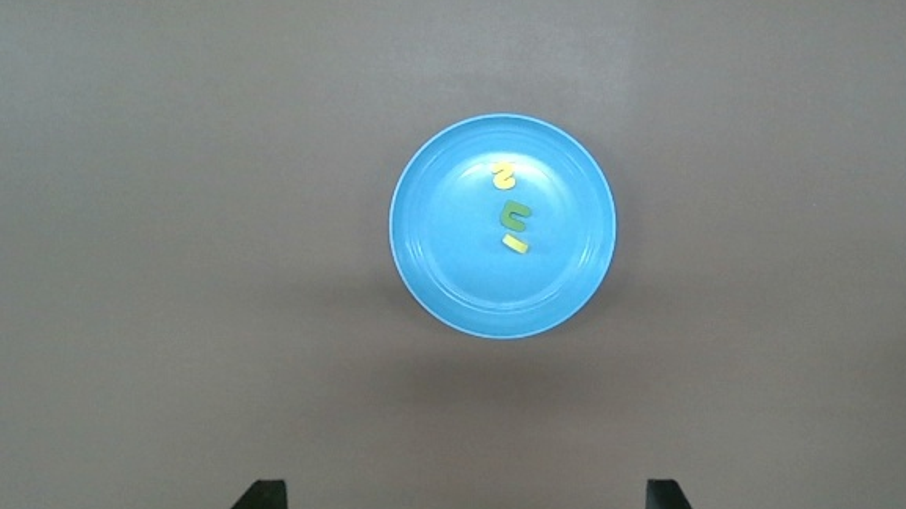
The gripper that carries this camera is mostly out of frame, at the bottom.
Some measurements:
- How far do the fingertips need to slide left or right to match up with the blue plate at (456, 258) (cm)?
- left 3.7 centimeters
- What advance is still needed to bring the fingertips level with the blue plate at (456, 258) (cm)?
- 39.0 centimeters
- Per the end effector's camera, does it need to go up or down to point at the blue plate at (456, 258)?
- up
